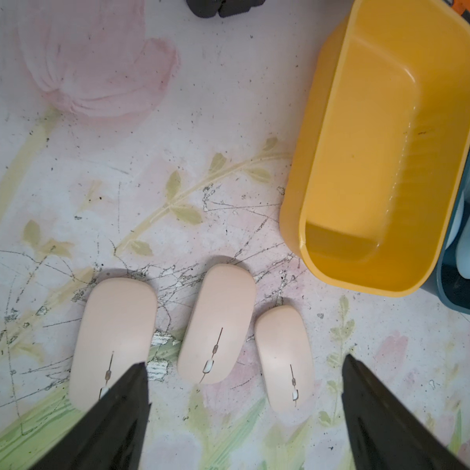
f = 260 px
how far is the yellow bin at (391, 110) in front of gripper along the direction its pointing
10 in.
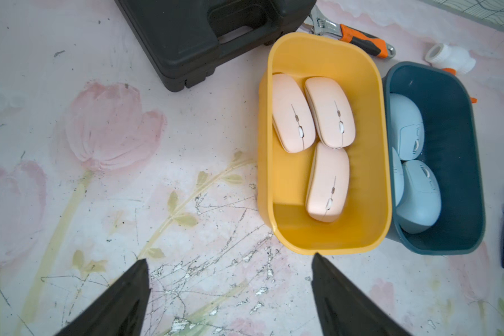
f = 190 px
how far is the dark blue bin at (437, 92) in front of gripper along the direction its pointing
10 in.
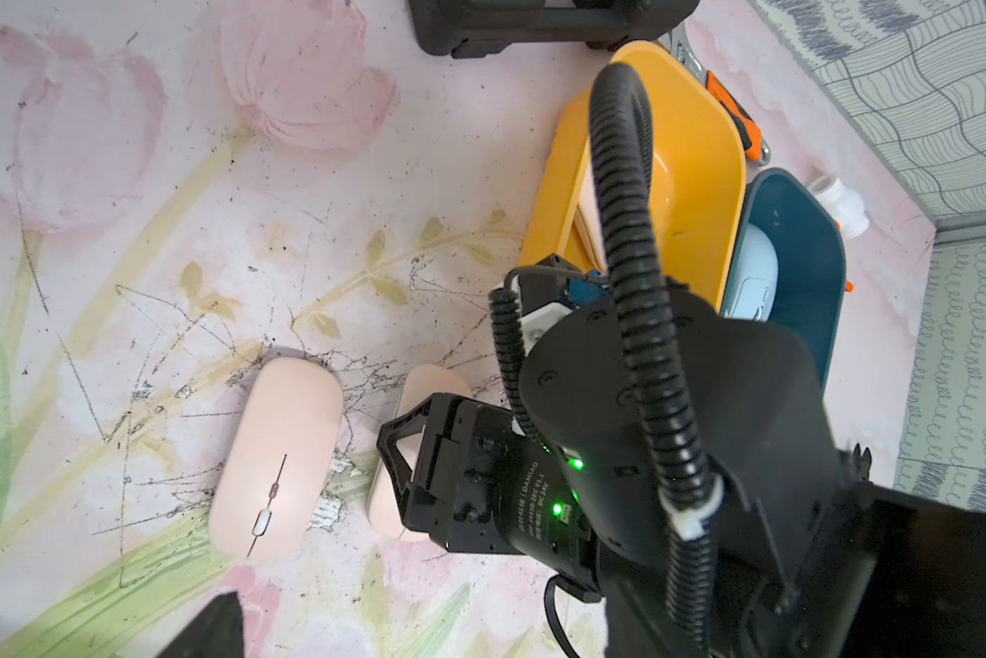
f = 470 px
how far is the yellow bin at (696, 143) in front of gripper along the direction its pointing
14 in.
